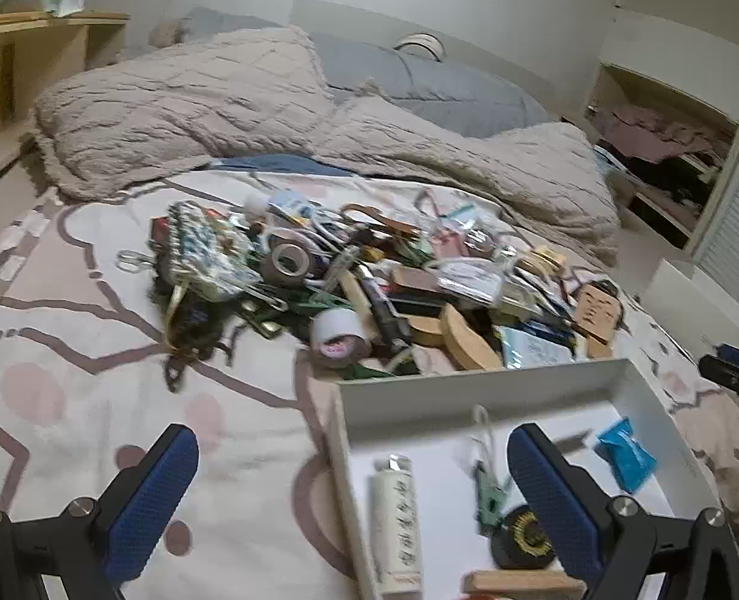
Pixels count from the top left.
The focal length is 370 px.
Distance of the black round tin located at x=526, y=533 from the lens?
Approximately 18.4cm.

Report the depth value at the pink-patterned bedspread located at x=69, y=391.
Approximately 18.6cm.

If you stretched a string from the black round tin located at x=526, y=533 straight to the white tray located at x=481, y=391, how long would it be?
Approximately 11.1cm.

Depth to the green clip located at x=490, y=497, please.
Approximately 21.3cm.

